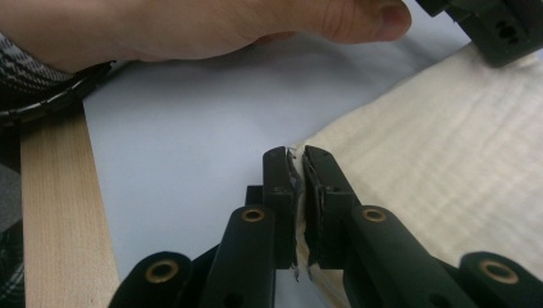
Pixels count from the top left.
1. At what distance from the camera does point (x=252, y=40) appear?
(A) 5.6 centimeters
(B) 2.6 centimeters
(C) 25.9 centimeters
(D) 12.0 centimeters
D
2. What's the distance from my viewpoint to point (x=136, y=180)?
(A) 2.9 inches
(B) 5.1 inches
B
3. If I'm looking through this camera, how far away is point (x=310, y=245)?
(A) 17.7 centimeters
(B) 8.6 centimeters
B
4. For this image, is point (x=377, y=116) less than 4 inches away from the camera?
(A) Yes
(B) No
B
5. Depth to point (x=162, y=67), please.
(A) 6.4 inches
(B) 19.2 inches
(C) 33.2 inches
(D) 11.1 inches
A
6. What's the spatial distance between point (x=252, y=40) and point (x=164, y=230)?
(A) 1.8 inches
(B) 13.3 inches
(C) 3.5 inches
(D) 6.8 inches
C
